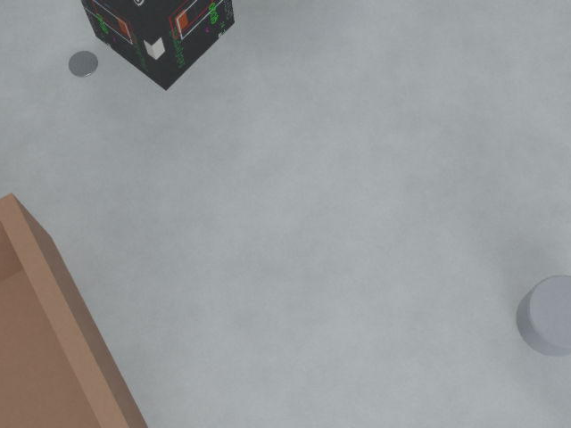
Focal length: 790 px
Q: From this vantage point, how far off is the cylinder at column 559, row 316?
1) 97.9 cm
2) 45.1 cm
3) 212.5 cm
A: 2
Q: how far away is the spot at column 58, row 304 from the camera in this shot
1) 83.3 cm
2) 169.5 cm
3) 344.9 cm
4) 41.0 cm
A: 4
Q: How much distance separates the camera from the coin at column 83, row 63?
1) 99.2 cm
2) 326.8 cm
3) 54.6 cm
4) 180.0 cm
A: 3
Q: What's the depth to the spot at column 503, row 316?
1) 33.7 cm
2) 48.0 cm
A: 2
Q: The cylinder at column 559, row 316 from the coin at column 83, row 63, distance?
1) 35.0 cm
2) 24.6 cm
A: 1
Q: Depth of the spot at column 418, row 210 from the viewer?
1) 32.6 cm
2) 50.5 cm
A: 2
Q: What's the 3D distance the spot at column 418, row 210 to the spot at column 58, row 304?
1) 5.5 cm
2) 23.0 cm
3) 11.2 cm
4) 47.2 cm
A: 2
